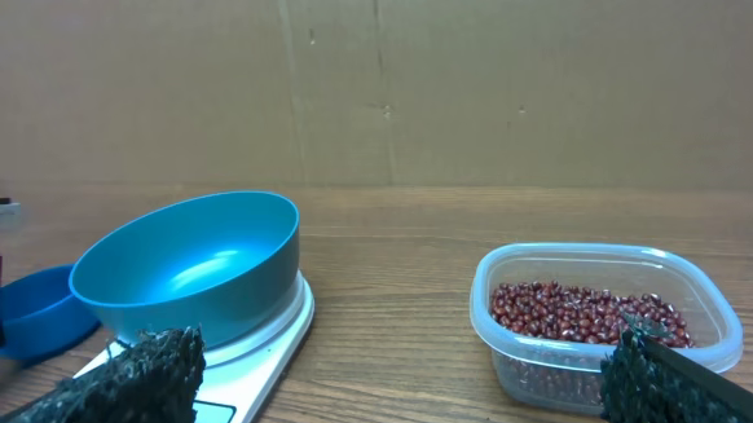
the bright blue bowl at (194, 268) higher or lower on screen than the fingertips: Higher.
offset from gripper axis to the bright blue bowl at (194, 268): Left by 206 mm, down by 154 mm.
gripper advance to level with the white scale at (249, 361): 162 mm.
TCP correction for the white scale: Left by 123 mm, down by 172 mm.
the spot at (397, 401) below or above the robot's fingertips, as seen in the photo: Below.
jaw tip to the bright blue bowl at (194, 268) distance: 365 mm.
